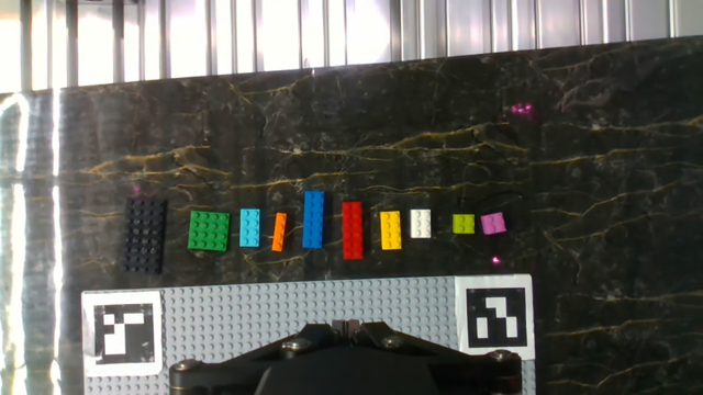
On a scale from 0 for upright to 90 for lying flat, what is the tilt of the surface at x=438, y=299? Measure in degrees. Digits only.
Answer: 89
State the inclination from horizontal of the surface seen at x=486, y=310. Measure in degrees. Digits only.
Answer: 1
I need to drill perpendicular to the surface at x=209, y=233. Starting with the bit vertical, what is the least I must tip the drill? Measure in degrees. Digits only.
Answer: 2
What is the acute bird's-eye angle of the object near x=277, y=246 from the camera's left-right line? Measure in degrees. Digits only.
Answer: 83
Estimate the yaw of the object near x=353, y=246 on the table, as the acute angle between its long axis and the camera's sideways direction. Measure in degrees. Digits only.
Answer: 90
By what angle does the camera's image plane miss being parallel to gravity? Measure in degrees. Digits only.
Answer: 89
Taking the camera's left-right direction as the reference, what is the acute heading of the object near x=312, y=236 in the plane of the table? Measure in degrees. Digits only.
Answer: 86
